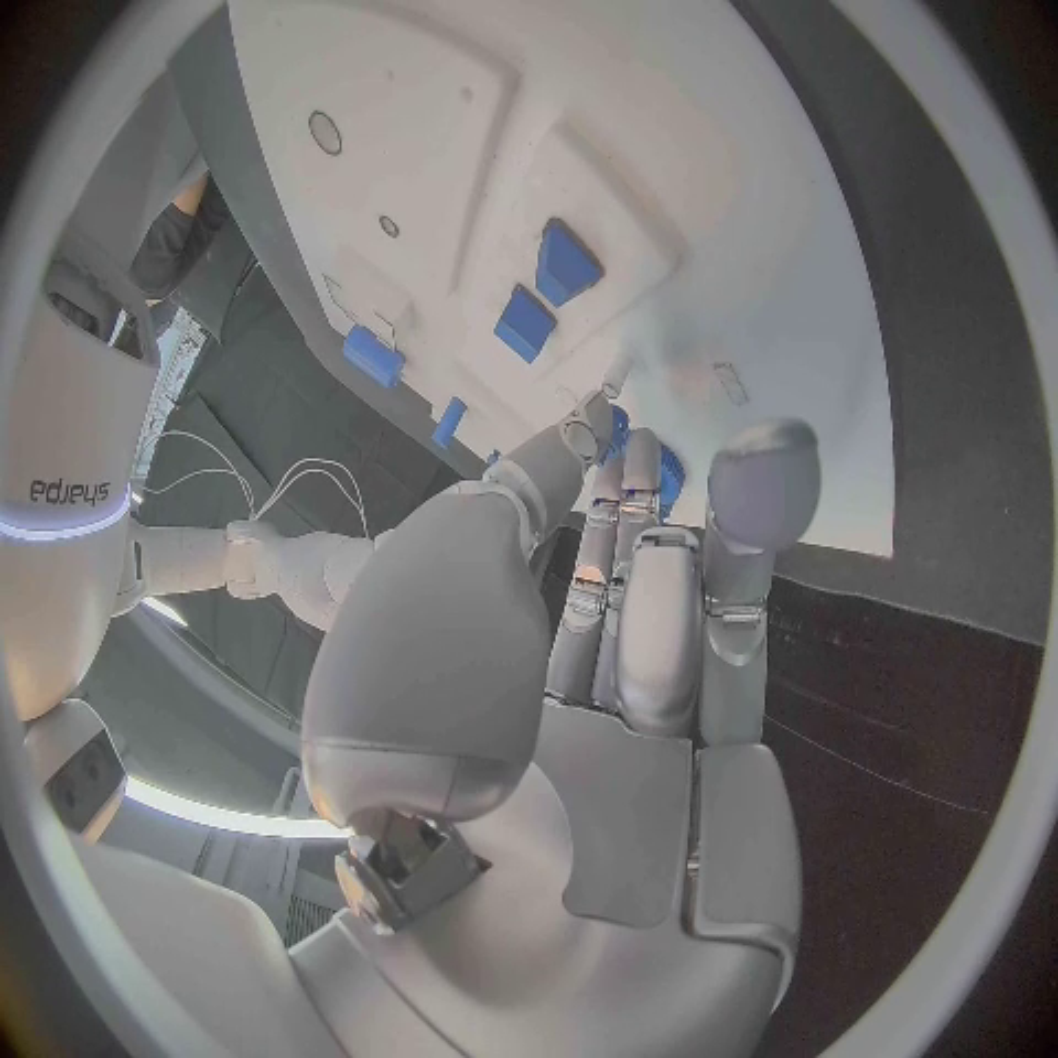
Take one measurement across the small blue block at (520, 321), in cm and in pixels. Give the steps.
Actual span ≈ 2.0 cm
Endpoints: (504, 311), (545, 338)
Span in pixels = sqrt((545 - 504)^2 + (338 - 311)^2) = 49 px
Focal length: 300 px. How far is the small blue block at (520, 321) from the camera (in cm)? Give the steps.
Distance from the camera = focal length * actual span / span in pixels = 300 * 2.0 / 49 = 12.2 cm
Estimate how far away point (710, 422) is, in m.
0.126
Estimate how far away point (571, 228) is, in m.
0.080
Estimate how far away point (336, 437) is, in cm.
110.3
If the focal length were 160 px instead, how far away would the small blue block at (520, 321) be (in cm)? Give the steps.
Distance from the camera = focal length * actual span / span in pixels = 160 * 2.0 / 49 = 6.5 cm
